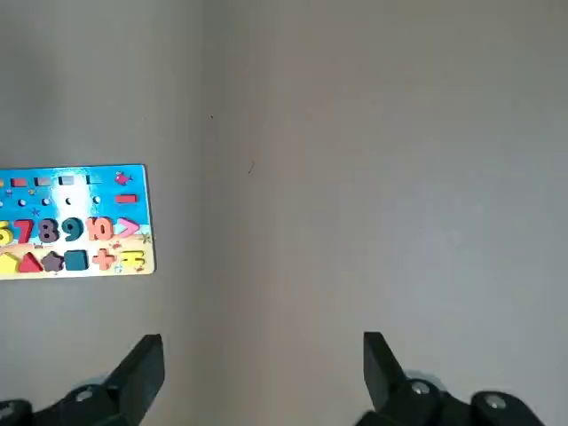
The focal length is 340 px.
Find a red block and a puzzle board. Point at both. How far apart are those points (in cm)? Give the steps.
Red block: pixel (28, 265), depth ~ 56.3 cm
Puzzle board: pixel (74, 221), depth ~ 55.1 cm
Gap across the image ~ 11.1 cm
Depth gap = 56.3 - 55.1 = 1.2 cm
Straight-line distance = sqrt(gap across the image**2 + depth gap**2) = sqrt(11.1**2 + 1.2**2) = 11.2 cm
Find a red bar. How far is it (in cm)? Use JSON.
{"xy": [125, 199], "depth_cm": 54.7}
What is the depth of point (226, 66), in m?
0.516
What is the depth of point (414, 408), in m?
0.087
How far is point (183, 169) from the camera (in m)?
0.541
